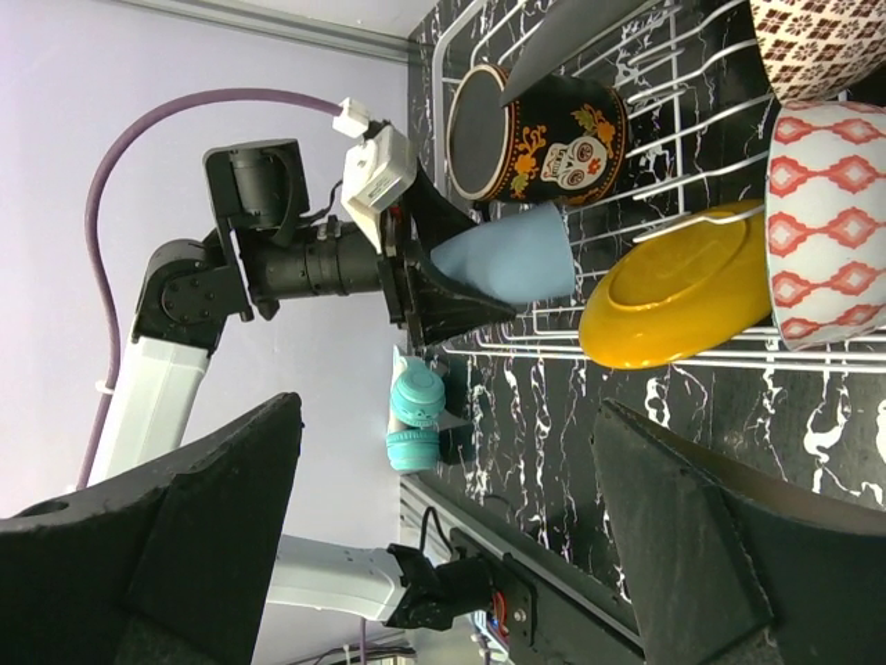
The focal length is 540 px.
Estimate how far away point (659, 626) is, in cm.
10.1
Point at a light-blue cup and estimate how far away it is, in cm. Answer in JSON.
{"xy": [515, 256], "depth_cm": 41.2}
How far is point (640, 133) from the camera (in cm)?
45.0
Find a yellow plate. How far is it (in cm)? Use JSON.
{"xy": [687, 290], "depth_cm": 28.9}
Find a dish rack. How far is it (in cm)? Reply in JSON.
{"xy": [543, 331], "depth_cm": 57.8}
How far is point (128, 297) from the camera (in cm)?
75.9
